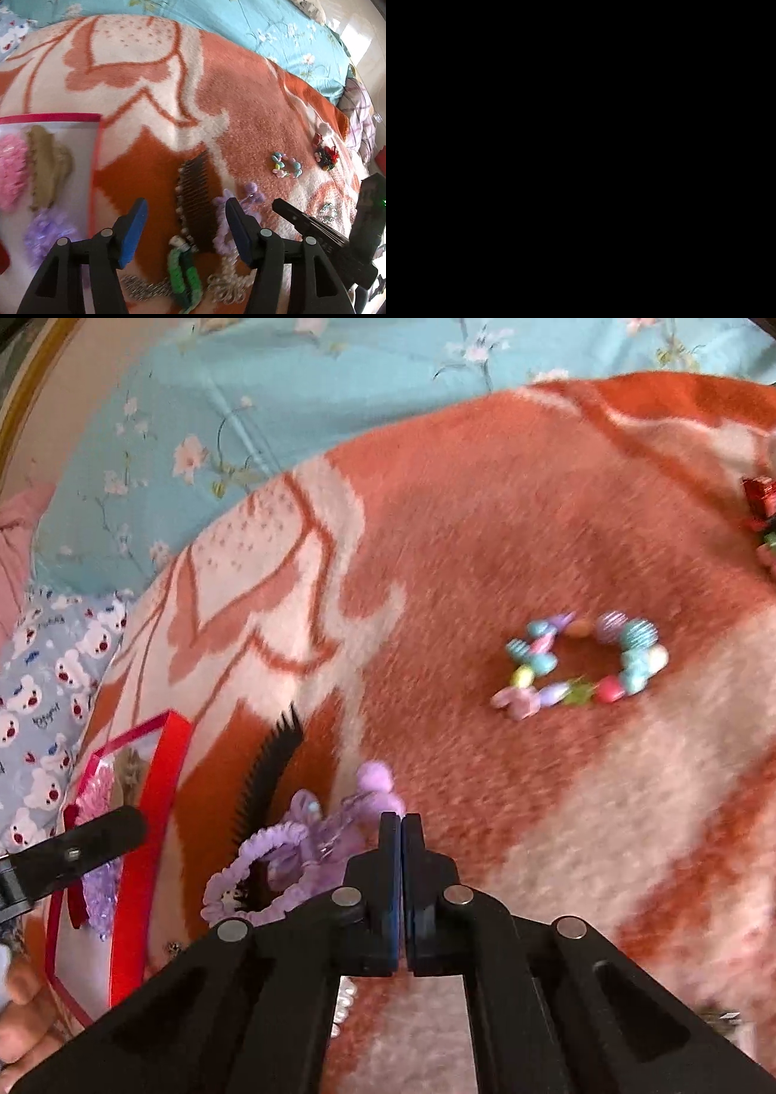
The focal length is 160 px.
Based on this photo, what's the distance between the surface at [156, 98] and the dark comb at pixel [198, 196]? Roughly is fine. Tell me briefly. Close to 17 cm.
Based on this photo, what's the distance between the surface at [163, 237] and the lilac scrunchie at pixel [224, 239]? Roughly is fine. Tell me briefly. Close to 7 cm.
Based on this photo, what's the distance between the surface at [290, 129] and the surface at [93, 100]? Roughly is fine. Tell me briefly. Close to 37 cm.
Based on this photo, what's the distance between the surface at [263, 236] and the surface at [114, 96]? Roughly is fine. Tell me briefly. Close to 25 cm.
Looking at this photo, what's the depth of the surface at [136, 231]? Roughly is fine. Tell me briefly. Approximately 9 cm.
